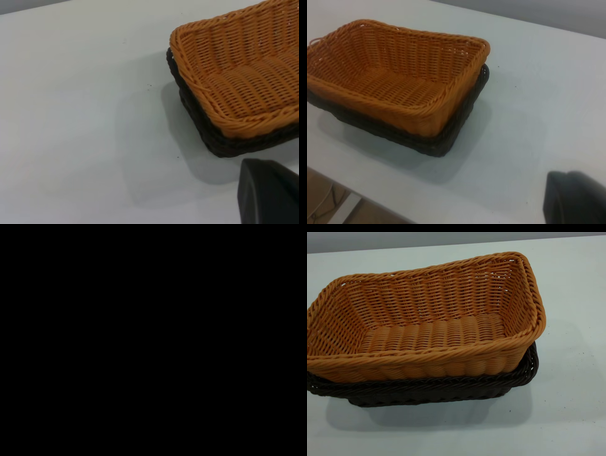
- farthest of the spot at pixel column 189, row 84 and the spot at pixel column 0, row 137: spot at pixel column 0, row 137
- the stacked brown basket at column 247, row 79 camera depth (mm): 445
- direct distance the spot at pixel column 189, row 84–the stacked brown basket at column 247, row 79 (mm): 151
